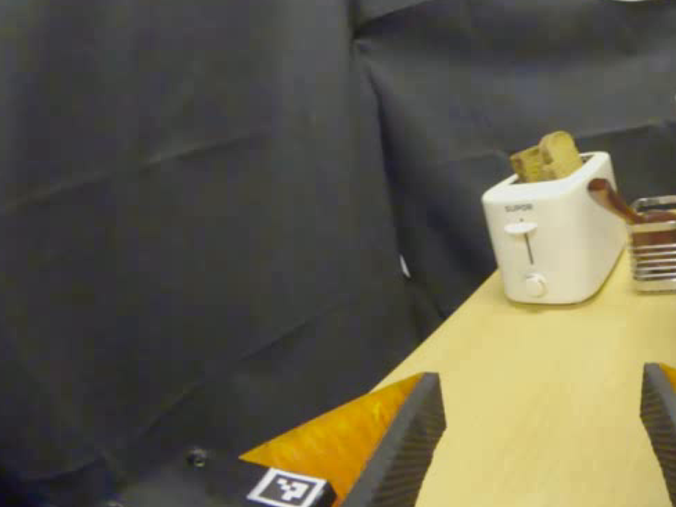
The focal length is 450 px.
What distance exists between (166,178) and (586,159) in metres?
0.682

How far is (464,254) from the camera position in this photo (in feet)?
3.236

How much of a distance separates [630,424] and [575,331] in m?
0.175

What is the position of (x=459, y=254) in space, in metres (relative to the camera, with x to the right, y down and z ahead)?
(0.279, 0.003, 0.998)

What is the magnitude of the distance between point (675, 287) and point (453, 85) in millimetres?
633

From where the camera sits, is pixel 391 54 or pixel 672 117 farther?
pixel 391 54

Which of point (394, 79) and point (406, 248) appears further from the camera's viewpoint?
point (406, 248)

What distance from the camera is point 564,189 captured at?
435mm

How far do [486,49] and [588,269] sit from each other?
56.5 cm

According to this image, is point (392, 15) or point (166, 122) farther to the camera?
point (392, 15)

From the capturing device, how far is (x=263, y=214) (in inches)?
31.71

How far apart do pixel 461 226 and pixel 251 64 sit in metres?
0.589

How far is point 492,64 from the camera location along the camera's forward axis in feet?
2.491

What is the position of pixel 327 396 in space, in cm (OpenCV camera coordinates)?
(-4.6, 33.2, 88.8)

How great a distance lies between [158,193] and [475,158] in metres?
0.629

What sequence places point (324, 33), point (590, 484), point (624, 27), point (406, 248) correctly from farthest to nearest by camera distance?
point (406, 248), point (324, 33), point (624, 27), point (590, 484)

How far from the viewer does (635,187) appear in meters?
0.677

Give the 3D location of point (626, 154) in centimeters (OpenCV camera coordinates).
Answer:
(52.4, -20.2, 66.5)

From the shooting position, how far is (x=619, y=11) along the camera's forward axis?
0.570 m

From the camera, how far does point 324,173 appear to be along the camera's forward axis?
34.16 inches

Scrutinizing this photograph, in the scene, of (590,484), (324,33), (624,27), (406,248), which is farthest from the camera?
(406,248)

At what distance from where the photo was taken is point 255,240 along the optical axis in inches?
31.53

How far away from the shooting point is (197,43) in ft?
2.288
